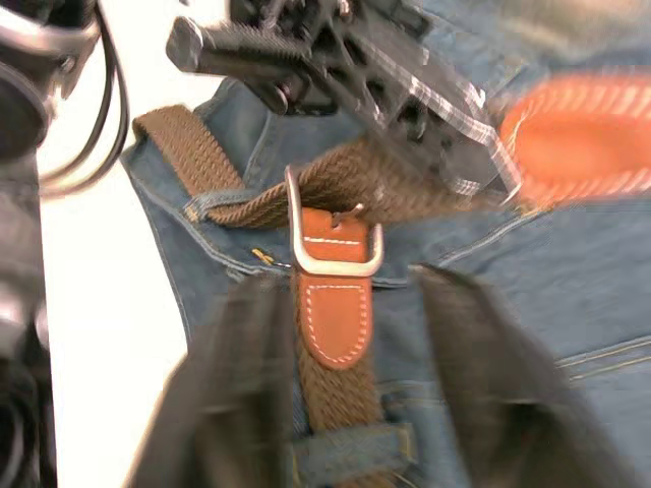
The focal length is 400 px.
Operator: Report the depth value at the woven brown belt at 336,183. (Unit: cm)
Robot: 13.9
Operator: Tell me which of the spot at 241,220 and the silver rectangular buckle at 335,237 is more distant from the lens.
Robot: spot at 241,220
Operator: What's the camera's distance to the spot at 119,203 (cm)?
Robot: 30.4
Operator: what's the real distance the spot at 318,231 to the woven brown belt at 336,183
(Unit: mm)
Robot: 18
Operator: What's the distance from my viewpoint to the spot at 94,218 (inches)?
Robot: 11.9
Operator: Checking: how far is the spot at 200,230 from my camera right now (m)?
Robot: 0.237
